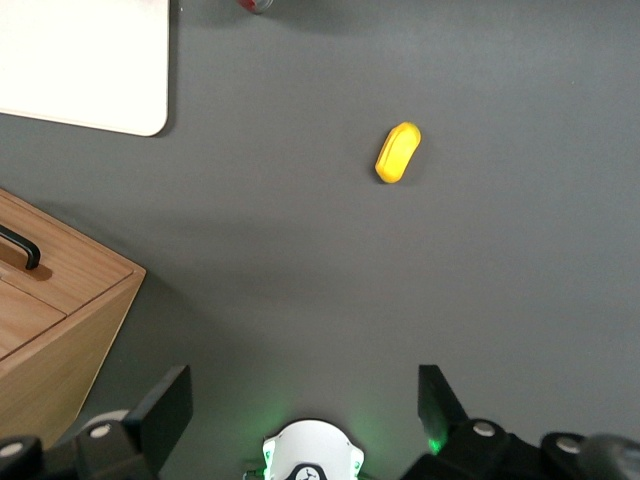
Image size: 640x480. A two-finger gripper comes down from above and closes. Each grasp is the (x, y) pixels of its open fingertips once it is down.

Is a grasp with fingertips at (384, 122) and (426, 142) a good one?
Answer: Yes

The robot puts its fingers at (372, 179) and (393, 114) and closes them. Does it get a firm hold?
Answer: No

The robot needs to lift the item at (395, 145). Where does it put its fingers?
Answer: [[377, 142], [413, 160]]

